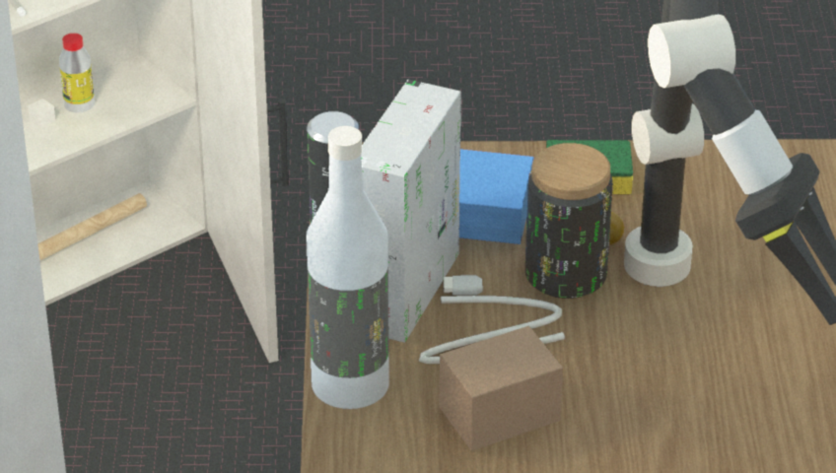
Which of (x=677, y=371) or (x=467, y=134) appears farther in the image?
(x=467, y=134)

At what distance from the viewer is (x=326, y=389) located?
2.379m

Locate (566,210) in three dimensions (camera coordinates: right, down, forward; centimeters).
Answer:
(14.7, -2.6, 243.6)

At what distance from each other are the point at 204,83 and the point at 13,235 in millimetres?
1024

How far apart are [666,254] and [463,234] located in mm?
220

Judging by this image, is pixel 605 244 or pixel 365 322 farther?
pixel 605 244

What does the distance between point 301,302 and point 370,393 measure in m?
1.357

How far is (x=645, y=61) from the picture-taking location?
423.3 centimetres

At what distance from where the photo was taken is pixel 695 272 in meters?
2.549

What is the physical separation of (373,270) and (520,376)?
0.174 m

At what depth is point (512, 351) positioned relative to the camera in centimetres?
234.6

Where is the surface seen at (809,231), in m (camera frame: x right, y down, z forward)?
(0.333, -0.005, 2.083)

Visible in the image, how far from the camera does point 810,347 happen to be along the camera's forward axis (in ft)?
8.059

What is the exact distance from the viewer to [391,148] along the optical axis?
2365 millimetres

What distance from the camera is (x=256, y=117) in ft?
10.961

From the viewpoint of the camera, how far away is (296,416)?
3531 millimetres

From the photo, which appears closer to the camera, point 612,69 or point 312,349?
point 312,349
